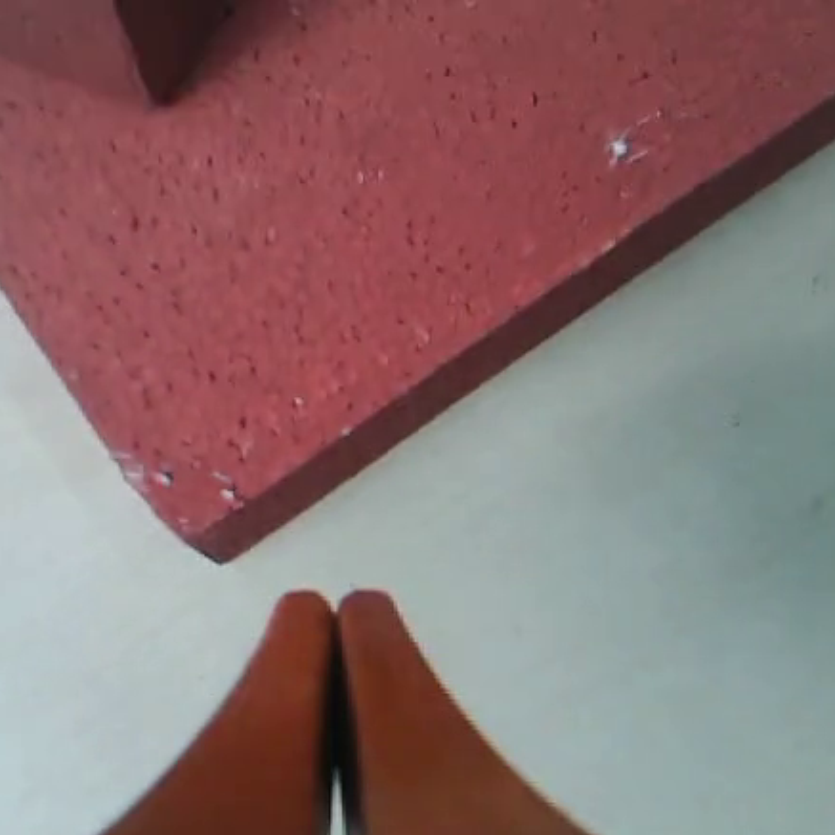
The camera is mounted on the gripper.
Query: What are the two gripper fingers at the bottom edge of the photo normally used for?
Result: They are normally used for grasping and holding objects.
Query: Does the direction the gripper faces take it within 0.8 inches of the flat brick at x=385, y=251? Answer in JSON.
Result: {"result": false}
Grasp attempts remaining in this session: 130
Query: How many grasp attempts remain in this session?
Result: 130 grasp attempts
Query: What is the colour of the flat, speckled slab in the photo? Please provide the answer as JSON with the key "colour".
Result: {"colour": "red"}
Query: How far in the gripper's pointing direction does the flat brick at x=385, y=251 lie beyond the fingertips? (Unit: inches) Answer in JSON.
Result: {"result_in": 3.3}
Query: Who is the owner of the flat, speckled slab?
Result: The photo cannot tell.
